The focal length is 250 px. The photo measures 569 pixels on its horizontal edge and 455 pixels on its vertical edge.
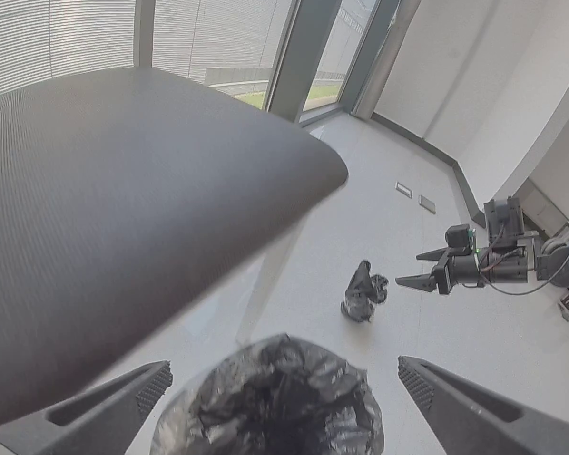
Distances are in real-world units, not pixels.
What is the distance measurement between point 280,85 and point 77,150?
1141 mm

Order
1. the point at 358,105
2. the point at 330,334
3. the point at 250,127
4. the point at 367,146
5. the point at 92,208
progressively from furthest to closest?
the point at 358,105 → the point at 367,146 → the point at 330,334 → the point at 250,127 → the point at 92,208

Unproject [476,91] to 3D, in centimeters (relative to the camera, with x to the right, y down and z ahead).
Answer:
(191.2, -136.6, 190.3)

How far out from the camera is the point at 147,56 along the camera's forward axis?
32.8cm

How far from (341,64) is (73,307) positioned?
2.360 meters

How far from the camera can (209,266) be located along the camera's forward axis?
11.1cm

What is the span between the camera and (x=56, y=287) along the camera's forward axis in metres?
0.069

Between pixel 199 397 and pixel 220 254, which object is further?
pixel 199 397

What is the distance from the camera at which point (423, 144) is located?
7.956 feet

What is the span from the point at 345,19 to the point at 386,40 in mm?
757

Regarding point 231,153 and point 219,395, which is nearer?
point 231,153

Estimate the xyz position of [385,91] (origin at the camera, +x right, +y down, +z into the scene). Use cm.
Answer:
(105.8, -143.8, 231.2)

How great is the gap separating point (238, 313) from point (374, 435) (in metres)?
0.407

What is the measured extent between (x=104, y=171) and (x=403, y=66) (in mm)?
2848

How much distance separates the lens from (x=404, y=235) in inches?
40.85

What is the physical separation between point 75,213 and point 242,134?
139 mm

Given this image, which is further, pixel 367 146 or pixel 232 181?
pixel 367 146

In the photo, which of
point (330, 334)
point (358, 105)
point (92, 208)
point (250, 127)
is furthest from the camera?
point (358, 105)

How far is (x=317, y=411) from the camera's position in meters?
0.259

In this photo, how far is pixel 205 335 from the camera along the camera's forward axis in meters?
0.493

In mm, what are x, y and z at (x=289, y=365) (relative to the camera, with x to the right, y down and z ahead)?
(7, 168, 273)

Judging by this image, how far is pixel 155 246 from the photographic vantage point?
99 mm

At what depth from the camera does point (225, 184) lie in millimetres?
141
